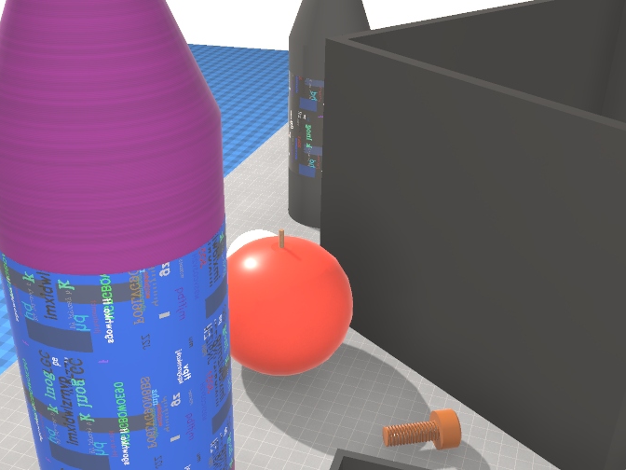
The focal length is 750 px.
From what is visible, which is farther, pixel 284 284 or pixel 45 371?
pixel 284 284

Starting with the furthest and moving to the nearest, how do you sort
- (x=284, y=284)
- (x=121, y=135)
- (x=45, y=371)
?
(x=284, y=284), (x=45, y=371), (x=121, y=135)

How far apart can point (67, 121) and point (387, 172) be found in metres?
0.217

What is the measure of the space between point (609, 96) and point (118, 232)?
0.494 metres

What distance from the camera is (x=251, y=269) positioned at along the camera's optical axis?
0.388 meters

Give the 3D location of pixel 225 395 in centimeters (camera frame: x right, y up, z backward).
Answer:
(-3.3, -6.0, -28.2)

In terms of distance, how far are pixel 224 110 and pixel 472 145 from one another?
2447 mm

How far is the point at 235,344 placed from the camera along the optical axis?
0.390 meters

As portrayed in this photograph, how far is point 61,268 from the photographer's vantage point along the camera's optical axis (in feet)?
0.732

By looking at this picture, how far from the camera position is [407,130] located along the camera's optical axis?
0.375 metres

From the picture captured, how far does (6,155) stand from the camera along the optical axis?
21.0cm

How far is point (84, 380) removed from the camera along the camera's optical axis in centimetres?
24.2

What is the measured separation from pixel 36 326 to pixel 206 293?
0.177ft

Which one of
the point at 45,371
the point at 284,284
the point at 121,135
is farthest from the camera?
the point at 284,284

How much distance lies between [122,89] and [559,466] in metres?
0.274

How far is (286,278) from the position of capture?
0.383 metres

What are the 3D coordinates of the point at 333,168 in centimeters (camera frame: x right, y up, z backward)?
(1.2, 3.8, -42.9)

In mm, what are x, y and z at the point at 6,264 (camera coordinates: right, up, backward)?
(-95, -9, -235)

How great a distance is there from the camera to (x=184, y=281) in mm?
239

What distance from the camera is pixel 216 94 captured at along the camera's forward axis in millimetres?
2885

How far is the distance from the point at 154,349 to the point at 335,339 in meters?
0.168

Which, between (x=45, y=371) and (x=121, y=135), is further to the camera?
(x=45, y=371)
